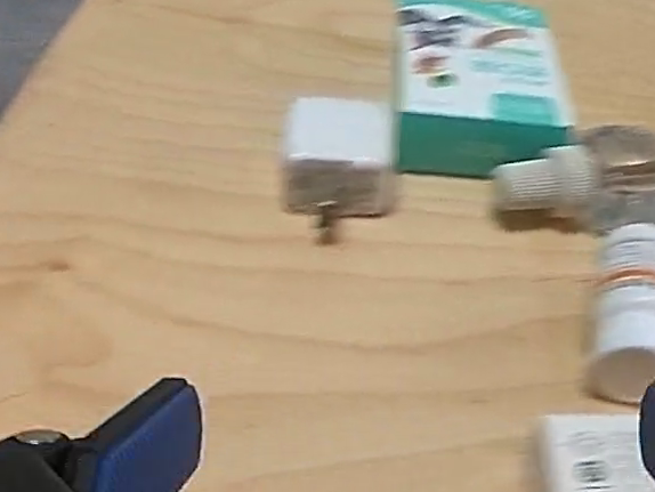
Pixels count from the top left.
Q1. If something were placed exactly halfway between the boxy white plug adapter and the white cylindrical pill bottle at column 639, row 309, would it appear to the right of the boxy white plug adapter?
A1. Yes.

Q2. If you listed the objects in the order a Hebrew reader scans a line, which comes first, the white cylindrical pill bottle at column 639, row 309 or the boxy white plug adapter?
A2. The white cylindrical pill bottle.

